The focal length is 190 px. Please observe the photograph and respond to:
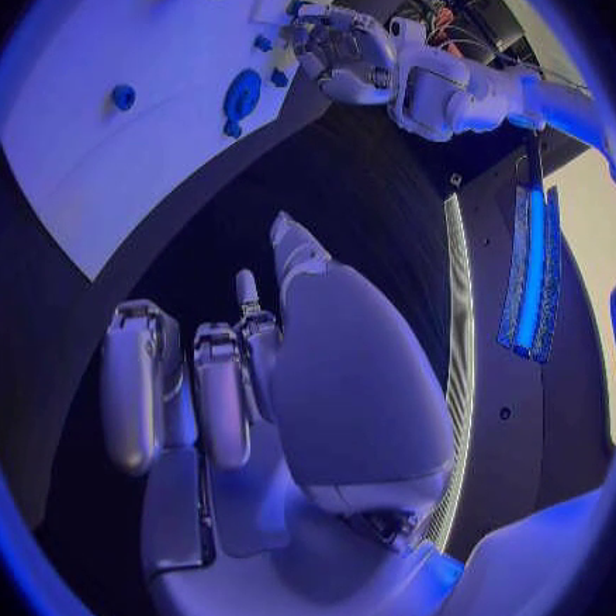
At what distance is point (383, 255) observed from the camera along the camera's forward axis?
3.461 ft

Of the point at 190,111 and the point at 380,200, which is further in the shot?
the point at 380,200

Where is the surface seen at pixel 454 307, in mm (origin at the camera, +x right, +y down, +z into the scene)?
(1224, -2, 1312)

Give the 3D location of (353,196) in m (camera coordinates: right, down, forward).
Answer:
(0.282, -0.546, 1.067)

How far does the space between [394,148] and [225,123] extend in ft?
7.014

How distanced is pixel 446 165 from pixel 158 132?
307.3cm

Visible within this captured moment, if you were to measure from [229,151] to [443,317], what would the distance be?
154.9cm

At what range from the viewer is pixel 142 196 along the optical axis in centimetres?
14.4

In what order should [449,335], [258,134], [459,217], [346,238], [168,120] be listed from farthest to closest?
[459,217] → [449,335] → [346,238] → [258,134] → [168,120]

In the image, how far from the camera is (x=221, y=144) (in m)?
0.223

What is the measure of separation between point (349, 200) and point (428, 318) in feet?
2.637

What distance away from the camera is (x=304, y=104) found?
1.258ft

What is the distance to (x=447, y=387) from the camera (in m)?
1.097

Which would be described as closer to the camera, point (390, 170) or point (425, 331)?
point (425, 331)

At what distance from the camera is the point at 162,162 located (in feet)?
0.469

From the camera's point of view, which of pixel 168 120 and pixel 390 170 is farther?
pixel 390 170

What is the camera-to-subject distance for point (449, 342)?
1.216m

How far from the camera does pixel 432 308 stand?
1.184 m

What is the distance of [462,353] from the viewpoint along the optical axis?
1.132m

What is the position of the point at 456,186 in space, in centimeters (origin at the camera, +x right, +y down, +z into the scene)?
(196.8, -127.5, 186.8)

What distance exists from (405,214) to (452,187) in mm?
1462

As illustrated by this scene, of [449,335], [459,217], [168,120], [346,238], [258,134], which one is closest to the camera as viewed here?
[168,120]

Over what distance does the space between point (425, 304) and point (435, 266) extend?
41.5 centimetres
